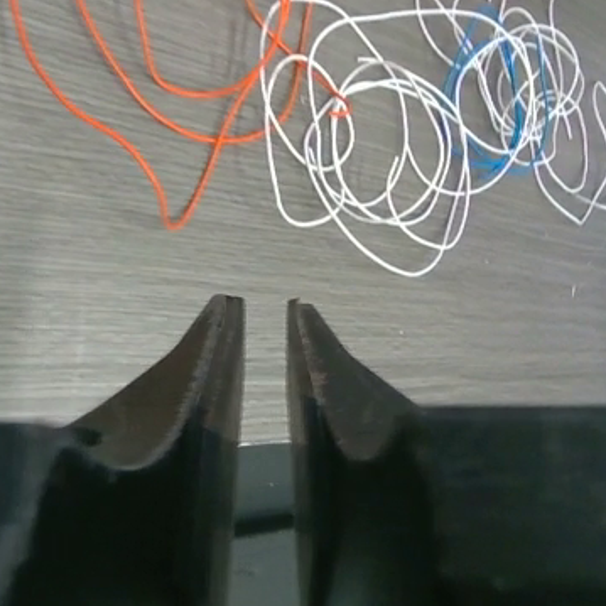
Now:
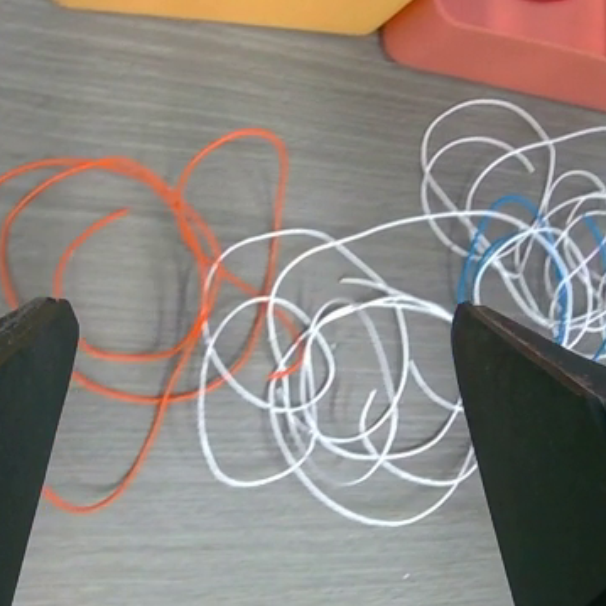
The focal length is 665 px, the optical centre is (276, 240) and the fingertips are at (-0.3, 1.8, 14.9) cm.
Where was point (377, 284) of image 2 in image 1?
[388, 66]
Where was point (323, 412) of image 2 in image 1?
[344, 176]
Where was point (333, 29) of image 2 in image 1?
out of view
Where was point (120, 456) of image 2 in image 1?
[178, 191]
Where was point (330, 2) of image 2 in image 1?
out of view
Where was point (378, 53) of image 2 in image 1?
out of view
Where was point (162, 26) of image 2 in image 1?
out of view
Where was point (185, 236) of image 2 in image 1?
out of view
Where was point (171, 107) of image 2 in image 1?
out of view
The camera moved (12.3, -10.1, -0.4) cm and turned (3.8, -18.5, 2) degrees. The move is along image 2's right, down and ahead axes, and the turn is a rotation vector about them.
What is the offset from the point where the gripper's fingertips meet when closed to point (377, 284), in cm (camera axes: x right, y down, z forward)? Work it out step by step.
Same point in image 1: (388, 66)
Lens distortion: small
With the camera's turn undone = (388, 66) rotated by (-3.8, 18.5, -2) degrees = (620, 88)
Disparity in x = 620 − 377 = 243 px
Pixels from centre = 620 − 276 = 344 px
Depth = (focal length × move right − pixels from centre × move ahead) ÷ disparity = (665 × 12.3 − 344 × (-0.4)) ÷ 243 = (8179.5 − (-137.6)) ÷ 243 = 8317.1 ÷ 243 = 34.2 cm
Right of the camera = (x − centre x) × depth ÷ focal length = (377 − 276) × 34.2 ÷ 665 = 5.2 cm
Down from the camera = (y − centre y) × depth ÷ focal length = (284 − 240) × 34.2 ÷ 665 = 2.3 cm
Offset = (right, down, depth) − fingertips = (5.2, 2.3, 34.2) − (-0.3, 1.8, 14.9) = (5.5, 0.5, 19.3) cm
Would the fingertips close on that exact spot? no
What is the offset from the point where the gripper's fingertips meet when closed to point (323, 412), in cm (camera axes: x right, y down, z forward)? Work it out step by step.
Same point in image 1: (344, 176)
Lens distortion: small
With the camera's turn undone = (344, 176) rotated by (-3.8, 18.5, -2) degrees = (574, 210)
Disparity in x = 574 − 323 = 251 px
Pixels from centre = 574 − 276 = 298 px
Depth = (focal length × move right − pixels from centre × move ahead) ÷ disparity = (665 × 12.3 − 298 × (-0.4)) ÷ 251 = (8179.5 − (-119.2)) ÷ 251 = 8298.7 ÷ 251 = 33.1 cm
Right of the camera = (x − centre x) × depth ÷ focal length = (323 − 276) × 33.1 ÷ 665 = 2.3 cm
Down from the camera = (y − centre y) × depth ÷ focal length = (412 − 240) × 33.1 ÷ 665 = 8.6 cm
Offset = (right, down, depth) − fingertips = (2.3, 8.6, 33.1) − (-0.3, 1.8, 14.9) = (2.6, 6.8, 18.2) cm
Would the fingertips close on that exact spot? no
